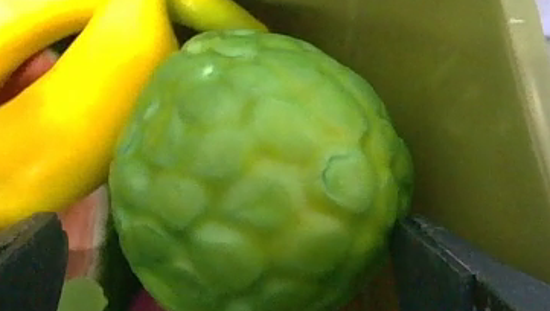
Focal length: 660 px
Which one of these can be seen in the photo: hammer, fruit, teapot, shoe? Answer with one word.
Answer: Fruit
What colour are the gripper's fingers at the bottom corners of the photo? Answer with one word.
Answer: Black
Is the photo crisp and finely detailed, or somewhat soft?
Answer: The photo is somewhat soft, with little fine detail.
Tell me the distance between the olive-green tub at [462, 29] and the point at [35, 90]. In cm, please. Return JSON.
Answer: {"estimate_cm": 11.2}
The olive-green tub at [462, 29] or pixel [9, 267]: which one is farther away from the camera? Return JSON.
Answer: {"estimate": "olive-green tub at [462, 29]"}
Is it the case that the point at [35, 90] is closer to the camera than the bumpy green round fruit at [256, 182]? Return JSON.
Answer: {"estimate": false}
